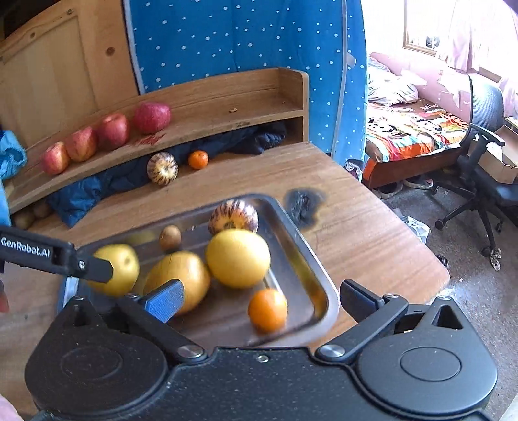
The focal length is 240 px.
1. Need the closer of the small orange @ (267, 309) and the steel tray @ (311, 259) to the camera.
small orange
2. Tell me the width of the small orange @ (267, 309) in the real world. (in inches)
1.3
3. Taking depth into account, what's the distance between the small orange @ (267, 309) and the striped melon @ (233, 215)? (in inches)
4.0
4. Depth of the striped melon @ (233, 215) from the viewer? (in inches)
9.6
